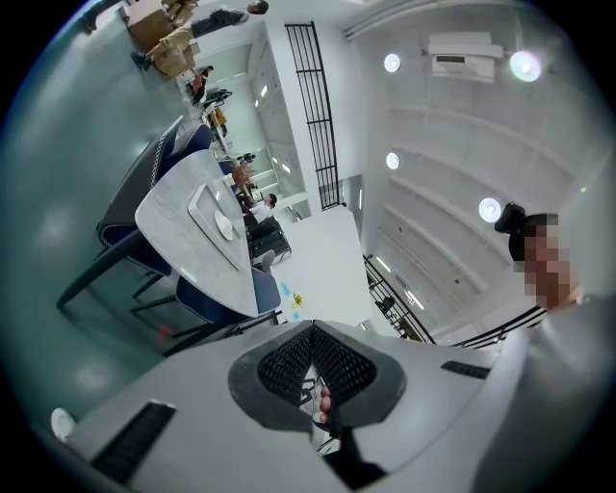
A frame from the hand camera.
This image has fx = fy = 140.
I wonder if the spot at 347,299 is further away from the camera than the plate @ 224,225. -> yes
